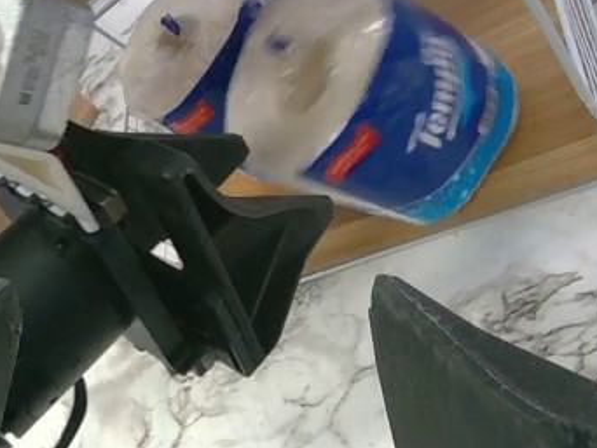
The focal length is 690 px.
**If I'm looking through this camera, how far away is point x=161, y=16?**
16.8 inches

**in the picture how much farther away point x=212, y=176 is than point x=41, y=129**
6.4 inches

**Which object lies further away from the lens, point x=67, y=86 or point x=30, y=285?**
point x=30, y=285

**Depth ordering question: point x=109, y=194 in front of point x=233, y=67 relative to the camera? Reply YES or NO.**
YES

